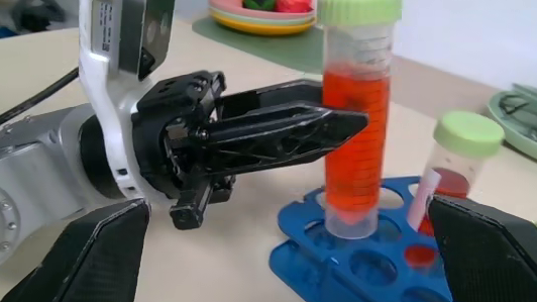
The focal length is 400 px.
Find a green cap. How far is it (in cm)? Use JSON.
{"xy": [468, 134], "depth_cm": 20.4}
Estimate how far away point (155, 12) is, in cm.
16.8
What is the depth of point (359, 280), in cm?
21.6
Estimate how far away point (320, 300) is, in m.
0.245
